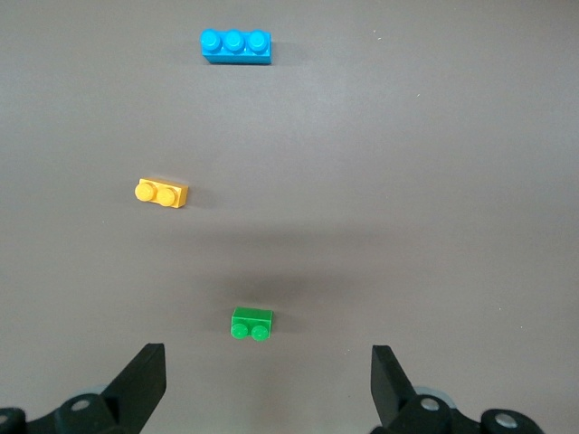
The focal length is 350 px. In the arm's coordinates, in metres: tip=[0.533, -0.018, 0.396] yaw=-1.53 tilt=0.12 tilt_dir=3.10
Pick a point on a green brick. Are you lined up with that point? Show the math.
Green brick: at (250, 321)
Spot straight below the gripper: (288, 206)
Gap right in the picture ≈ -0.063 m
Gap up in the picture ≈ -0.177 m
Picture right, in the arm's axes = (cos(yaw), sin(yaw)) = (cos(-1.53), sin(-1.53)) = (0.041, -0.999)
Picture up, in the arm's axes = (-sin(yaw), cos(yaw)) = (0.999, 0.041)
Move = gap right × picture right + gap up × picture up = -0.063 × (0.041, -0.999) + (-0.177) × (0.999, 0.041) = (-0.179, 0.056) m
Target = tip + move = (0.533, -0.018) + (-0.179, 0.056) = (0.354, 0.038) m
Length of the move = √((-0.179)² + 0.056²) = 0.188 m
Lined up (within 0.02 m)? 0.188 ≥ 0.02, so no
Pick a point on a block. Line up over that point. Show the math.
Block: at (232, 45)
Spot straight below the gripper: (288, 206)
Gap right in the picture ≈ -0.071 m
Gap up in the picture ≈ 0.229 m
Picture right, in the arm's axes = (cos(yaw), sin(yaw)) = (cos(-1.53), sin(-1.53)) = (0.041, -0.999)
Picture up, in the arm's axes = (-sin(yaw), cos(yaw)) = (0.999, 0.041)
Move = gap right × picture right + gap up × picture up = -0.071 × (0.041, -0.999) + 0.229 × (0.999, 0.041) = (0.226, 0.080) m
Target = tip + move = (0.533, -0.018) + (0.226, 0.080) = (0.759, 0.062) m
Length of the move = √(0.226² + 0.080²) = 0.240 m
Lined up before the move (within 0.02 m)? 0.240 ≥ 0.02, so no
